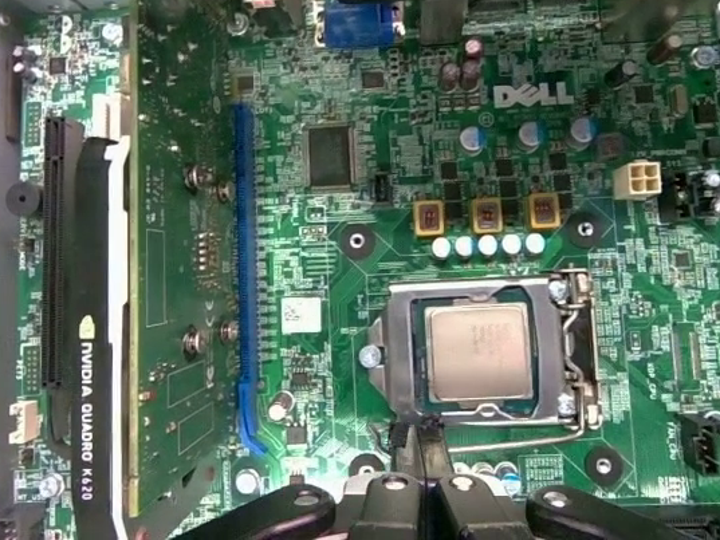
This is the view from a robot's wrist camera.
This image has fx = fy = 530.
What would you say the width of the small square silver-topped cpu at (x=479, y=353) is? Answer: 32mm
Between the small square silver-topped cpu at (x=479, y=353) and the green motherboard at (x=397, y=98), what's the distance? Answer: 89mm
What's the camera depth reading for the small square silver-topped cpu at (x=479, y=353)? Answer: 167mm
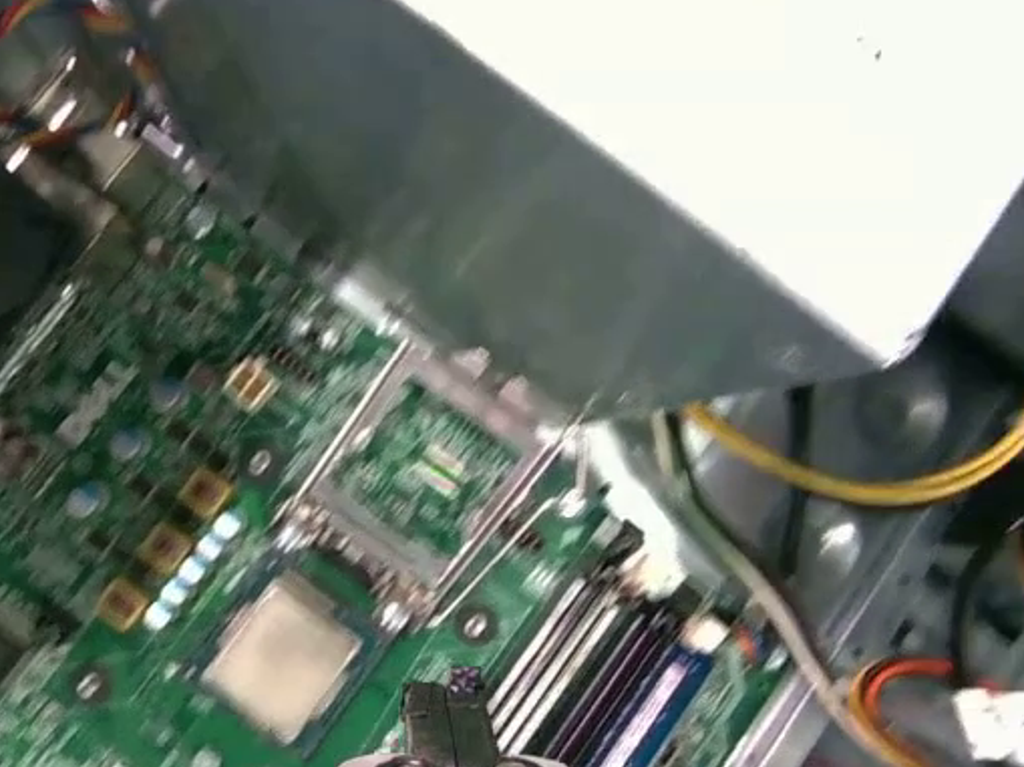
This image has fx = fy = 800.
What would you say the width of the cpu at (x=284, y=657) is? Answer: 32mm
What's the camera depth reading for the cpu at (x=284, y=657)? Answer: 214mm
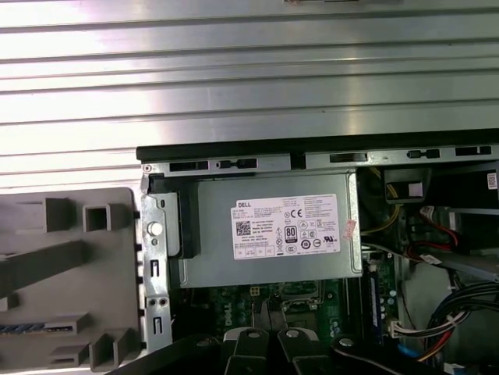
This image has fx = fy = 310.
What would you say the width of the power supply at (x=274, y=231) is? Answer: 77mm
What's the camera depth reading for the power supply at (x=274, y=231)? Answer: 224mm
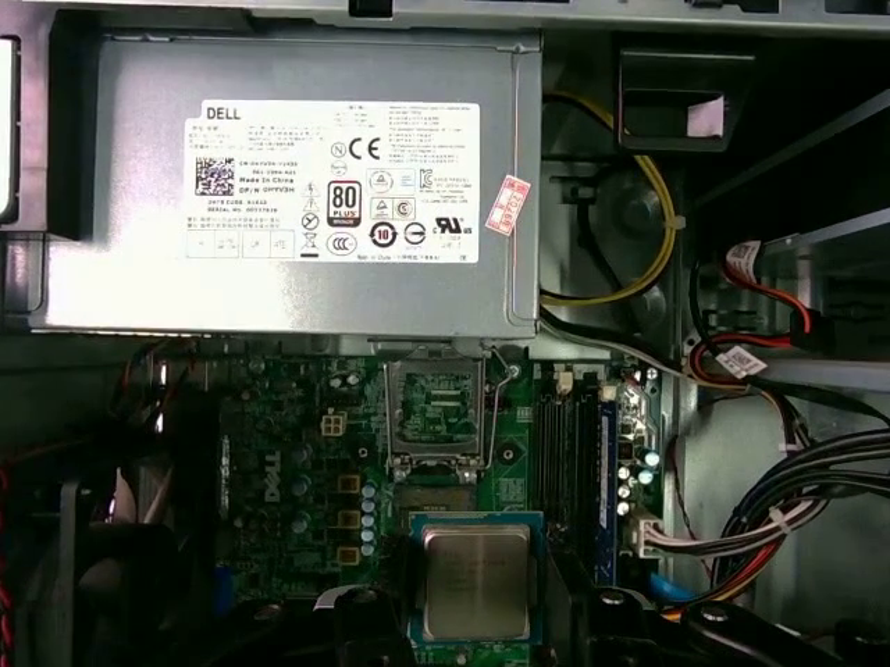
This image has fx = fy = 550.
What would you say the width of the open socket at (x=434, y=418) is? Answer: 48mm
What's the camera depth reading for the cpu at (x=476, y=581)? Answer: 151mm
